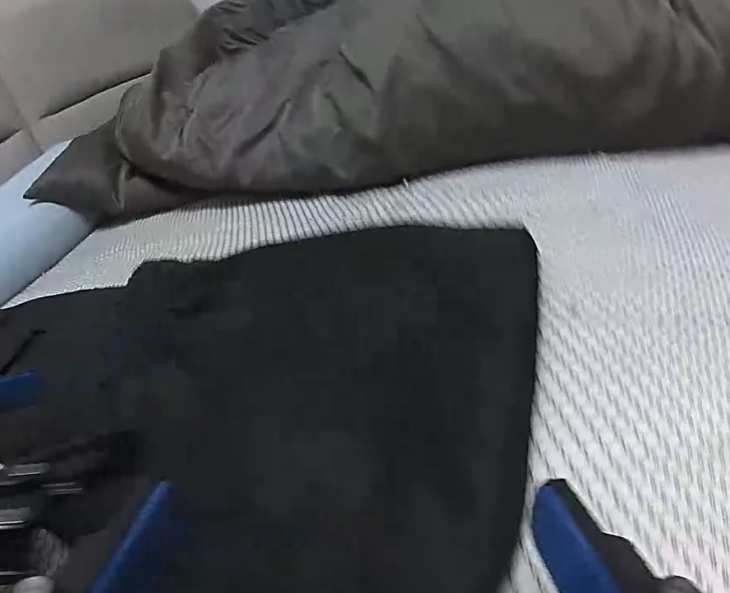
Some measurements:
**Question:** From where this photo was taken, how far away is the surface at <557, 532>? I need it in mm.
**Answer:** Around 96mm.

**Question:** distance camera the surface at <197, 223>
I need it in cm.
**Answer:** Around 69.0cm.

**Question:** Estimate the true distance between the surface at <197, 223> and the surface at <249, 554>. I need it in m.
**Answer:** Around 0.582m.

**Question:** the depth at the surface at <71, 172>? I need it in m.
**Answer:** Around 0.815m.

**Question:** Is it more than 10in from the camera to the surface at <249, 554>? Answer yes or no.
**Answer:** No.

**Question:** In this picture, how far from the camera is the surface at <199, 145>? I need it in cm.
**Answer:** Around 71.8cm.

